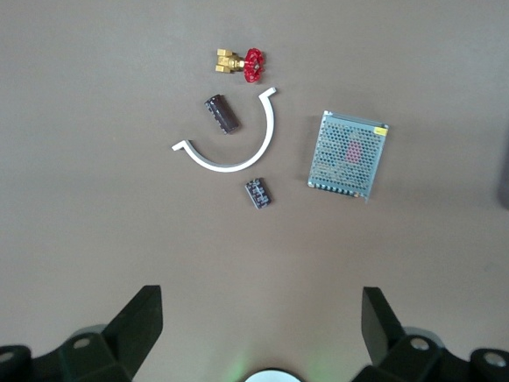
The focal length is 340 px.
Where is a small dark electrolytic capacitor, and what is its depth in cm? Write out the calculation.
Position in the image: (216, 105)
Endpoints: (211, 97), (233, 129)
Size in the image = sqrt((233 - 211)^2 + (129 - 97)^2) = 39 px
Actual size: about 6.2 cm
Distance from the camera = focal length * actual size / size in the image = 340 * 6.2 / 39 = 54.1 cm
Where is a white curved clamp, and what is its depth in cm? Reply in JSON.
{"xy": [184, 145], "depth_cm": 56.9}
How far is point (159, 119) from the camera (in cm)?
58.5
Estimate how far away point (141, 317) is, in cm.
12.9
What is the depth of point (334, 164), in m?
0.545
